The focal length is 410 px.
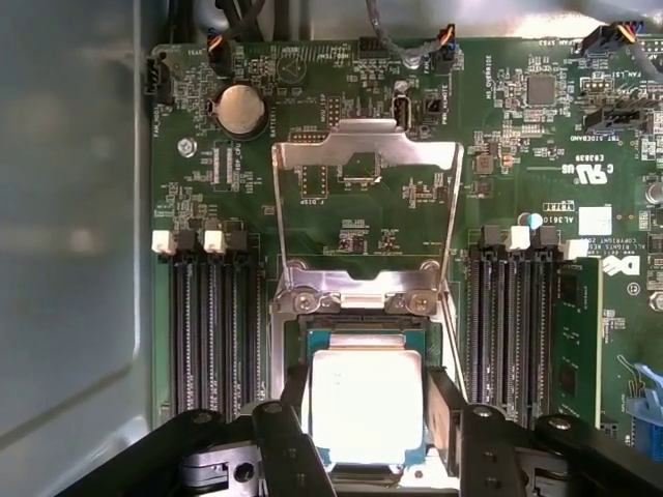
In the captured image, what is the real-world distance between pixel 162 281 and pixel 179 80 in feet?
0.280

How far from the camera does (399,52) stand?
0.454 feet

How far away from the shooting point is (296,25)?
0.184 metres

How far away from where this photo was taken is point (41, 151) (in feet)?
0.378

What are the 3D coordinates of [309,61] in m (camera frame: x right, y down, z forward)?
(-0.010, -0.080, 0.169)

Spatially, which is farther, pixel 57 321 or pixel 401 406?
pixel 401 406

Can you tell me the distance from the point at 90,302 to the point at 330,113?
11.5 centimetres

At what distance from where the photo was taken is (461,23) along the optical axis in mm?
180

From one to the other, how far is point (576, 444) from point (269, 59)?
0.168 m

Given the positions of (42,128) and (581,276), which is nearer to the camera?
(42,128)

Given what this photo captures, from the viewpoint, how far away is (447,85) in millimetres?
166

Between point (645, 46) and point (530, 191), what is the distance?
74 mm

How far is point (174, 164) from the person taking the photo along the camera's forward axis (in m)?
0.173

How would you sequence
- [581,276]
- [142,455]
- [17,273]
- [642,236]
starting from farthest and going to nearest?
1. [642,236]
2. [581,276]
3. [17,273]
4. [142,455]

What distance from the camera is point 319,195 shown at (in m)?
0.170

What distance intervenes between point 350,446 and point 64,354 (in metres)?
0.105

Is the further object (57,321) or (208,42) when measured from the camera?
(208,42)

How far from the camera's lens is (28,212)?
11.1 cm

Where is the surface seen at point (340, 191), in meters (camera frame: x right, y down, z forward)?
(0.003, -0.026, 0.169)

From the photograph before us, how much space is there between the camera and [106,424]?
14.8 cm

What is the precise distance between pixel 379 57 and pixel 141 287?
0.446 feet

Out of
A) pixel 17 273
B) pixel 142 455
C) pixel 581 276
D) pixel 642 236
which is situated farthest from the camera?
pixel 642 236

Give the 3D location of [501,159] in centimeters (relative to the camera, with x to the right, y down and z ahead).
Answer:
(6.9, -3.8, 16.6)
